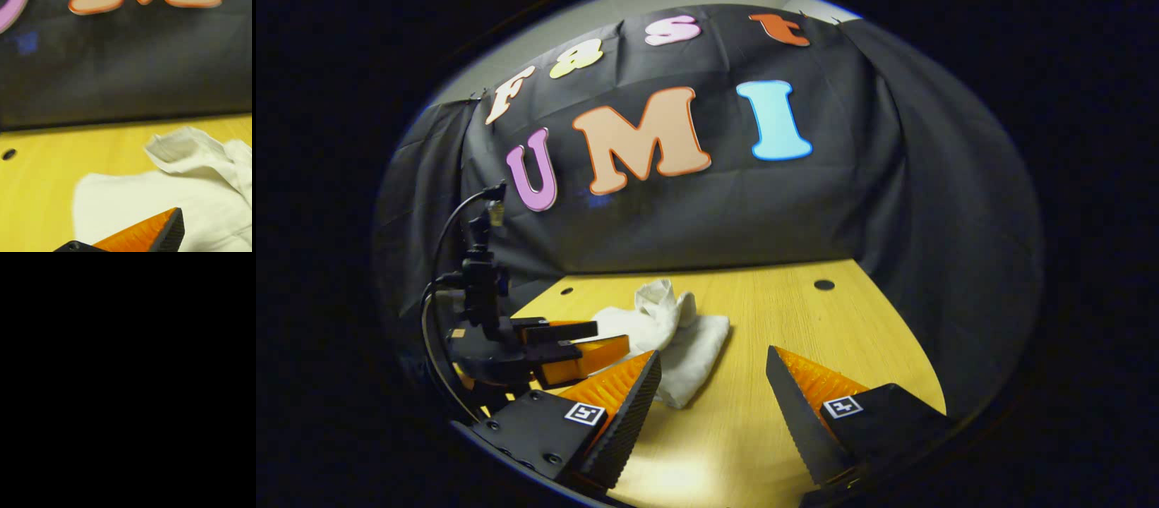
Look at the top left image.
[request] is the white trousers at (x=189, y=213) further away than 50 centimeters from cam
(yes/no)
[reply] No
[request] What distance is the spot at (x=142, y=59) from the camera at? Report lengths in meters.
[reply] 0.452
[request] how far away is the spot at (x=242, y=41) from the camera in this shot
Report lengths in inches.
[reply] 15.5
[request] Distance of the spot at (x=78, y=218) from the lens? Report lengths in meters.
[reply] 0.297
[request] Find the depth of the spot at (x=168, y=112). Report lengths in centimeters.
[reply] 52.6
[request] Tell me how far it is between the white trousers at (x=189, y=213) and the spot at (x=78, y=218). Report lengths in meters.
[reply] 0.172
